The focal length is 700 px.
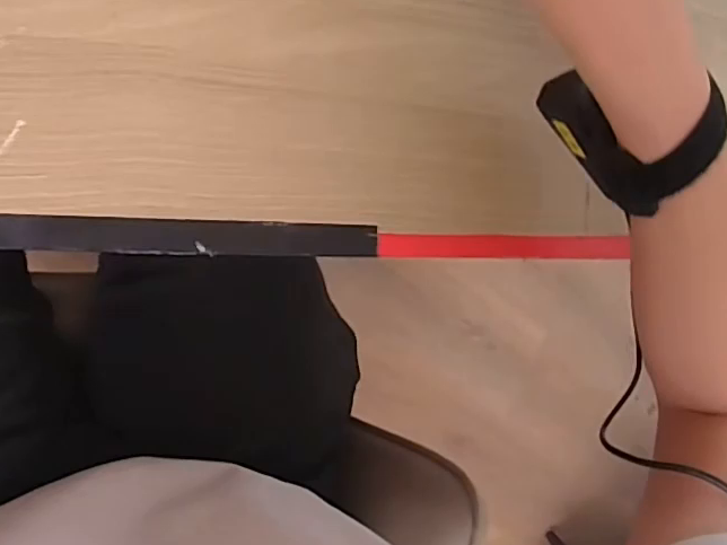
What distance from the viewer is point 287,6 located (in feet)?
1.01

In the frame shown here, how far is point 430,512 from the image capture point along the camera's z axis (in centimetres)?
55.7

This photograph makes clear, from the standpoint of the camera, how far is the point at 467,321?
53.46 inches

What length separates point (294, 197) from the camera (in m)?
0.32

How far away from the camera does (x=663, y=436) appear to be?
0.40m

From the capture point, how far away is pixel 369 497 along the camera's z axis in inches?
22.50

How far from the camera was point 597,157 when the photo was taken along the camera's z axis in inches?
12.98

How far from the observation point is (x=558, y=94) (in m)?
0.34
